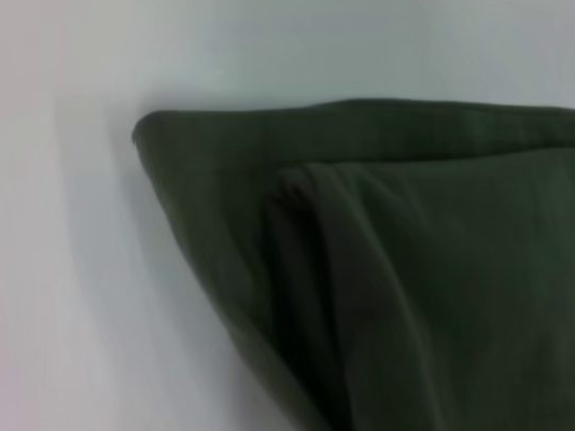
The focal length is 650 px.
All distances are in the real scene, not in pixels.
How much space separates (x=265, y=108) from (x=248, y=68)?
15 mm

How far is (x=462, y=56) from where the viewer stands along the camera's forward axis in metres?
0.28

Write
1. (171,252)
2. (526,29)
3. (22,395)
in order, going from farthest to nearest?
(526,29) → (171,252) → (22,395)

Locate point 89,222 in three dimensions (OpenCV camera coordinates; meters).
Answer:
(-0.057, 0.002, 0.187)

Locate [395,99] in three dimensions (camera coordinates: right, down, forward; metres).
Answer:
(0.041, -0.044, 0.253)

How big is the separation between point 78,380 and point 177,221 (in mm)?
52

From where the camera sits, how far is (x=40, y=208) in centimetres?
18.1

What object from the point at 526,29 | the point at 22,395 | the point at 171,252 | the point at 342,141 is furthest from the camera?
the point at 526,29

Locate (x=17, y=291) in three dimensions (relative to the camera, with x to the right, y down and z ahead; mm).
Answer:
(-72, 20, 175)

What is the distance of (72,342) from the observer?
0.588 ft

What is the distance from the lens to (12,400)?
170mm

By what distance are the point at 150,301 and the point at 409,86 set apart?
0.438ft

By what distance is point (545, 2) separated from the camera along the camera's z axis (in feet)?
1.01

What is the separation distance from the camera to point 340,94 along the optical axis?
240mm

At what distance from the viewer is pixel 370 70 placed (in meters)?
0.25

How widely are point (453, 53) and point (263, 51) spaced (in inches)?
3.57

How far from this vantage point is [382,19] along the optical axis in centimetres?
25.7

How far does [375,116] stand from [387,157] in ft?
0.05

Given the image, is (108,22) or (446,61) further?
(446,61)

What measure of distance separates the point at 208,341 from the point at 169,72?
8.5cm

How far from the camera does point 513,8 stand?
0.971 feet

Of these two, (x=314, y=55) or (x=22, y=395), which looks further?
(x=314, y=55)
